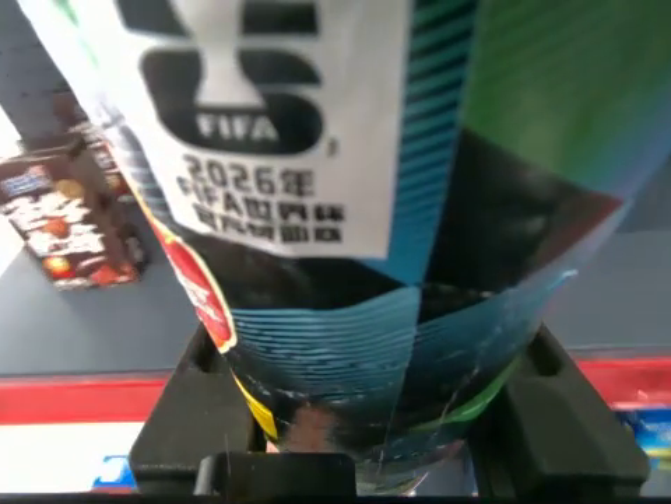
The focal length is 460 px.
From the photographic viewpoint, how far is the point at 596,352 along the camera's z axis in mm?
341

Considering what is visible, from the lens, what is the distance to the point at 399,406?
0.068 m

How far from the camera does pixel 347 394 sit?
65 millimetres

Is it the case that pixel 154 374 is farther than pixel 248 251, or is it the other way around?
pixel 154 374

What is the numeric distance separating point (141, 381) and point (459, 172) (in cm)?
38.1

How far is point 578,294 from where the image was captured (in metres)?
0.378

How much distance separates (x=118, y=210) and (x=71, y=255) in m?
0.060

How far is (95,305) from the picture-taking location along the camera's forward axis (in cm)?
43.2

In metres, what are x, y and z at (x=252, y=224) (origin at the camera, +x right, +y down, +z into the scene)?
(-0.008, -0.003, 0.044)

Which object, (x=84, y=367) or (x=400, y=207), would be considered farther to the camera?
(x=84, y=367)

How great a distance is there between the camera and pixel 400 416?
0.230 feet

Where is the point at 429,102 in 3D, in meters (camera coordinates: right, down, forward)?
(0.007, -0.011, 0.035)

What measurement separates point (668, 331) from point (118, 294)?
46.6cm

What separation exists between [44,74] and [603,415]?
0.587 metres

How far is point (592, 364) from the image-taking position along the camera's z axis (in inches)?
13.14

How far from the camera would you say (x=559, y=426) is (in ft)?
0.246

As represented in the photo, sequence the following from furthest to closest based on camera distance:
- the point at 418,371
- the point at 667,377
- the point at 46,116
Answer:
the point at 46,116, the point at 667,377, the point at 418,371

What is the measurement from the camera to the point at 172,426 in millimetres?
75

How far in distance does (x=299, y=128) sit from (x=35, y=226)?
439mm

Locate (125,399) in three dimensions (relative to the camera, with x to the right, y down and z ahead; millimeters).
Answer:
(-170, 119, 367)

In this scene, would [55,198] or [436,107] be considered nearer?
[436,107]

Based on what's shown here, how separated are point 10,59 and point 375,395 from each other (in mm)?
584

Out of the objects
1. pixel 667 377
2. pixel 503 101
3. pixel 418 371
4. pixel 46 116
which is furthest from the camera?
pixel 46 116
